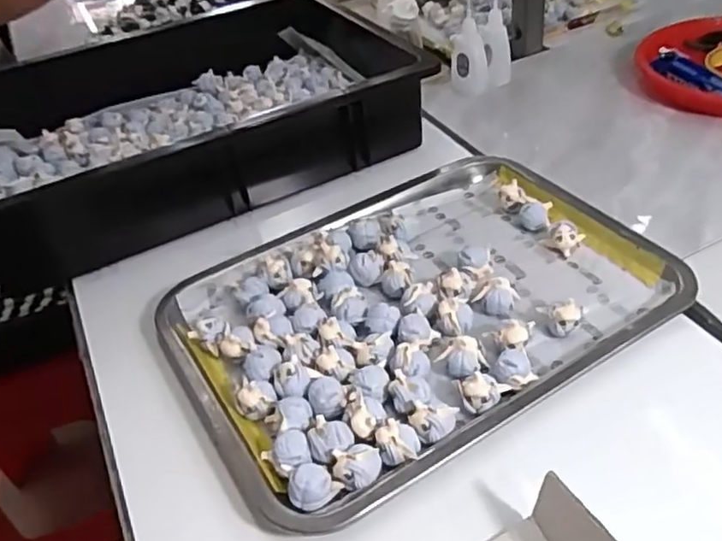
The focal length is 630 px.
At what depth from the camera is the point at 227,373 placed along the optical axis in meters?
0.44

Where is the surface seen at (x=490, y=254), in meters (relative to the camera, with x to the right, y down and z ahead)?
(0.101, -0.012, 0.481)

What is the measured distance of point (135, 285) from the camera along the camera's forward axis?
0.54 meters

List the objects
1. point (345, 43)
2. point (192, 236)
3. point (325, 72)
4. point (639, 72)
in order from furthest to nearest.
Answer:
point (345, 43) > point (325, 72) > point (639, 72) > point (192, 236)

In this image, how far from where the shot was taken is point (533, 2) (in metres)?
0.72

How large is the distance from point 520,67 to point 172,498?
2.044ft

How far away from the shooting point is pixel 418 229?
0.53 m

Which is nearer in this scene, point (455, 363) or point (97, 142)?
point (455, 363)

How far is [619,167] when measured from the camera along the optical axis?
565mm

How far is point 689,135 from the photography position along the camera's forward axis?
594 millimetres

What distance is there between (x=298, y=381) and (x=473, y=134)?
38.9 centimetres

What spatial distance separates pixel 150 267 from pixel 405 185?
0.23 m

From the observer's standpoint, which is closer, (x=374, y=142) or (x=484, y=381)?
(x=484, y=381)

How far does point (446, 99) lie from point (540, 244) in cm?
29.9

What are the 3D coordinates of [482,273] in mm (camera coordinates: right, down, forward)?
(91, 3, 464)

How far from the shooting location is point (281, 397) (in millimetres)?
388

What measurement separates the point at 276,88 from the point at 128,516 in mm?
535

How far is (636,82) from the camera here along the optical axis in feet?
2.23

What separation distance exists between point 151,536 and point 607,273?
35.5 centimetres

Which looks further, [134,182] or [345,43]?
[345,43]

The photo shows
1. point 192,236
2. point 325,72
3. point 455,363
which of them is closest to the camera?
point 455,363

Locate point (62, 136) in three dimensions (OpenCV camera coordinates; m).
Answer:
(-0.325, -0.144, 0.732)

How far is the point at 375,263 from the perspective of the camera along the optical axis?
1.555ft
